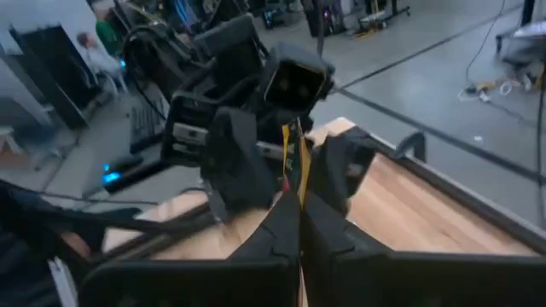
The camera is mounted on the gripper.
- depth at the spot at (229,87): 0.28 m
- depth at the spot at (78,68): 4.15 m
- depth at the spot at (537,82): 2.02 m
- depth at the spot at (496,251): 0.41 m
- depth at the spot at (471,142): 1.78 m
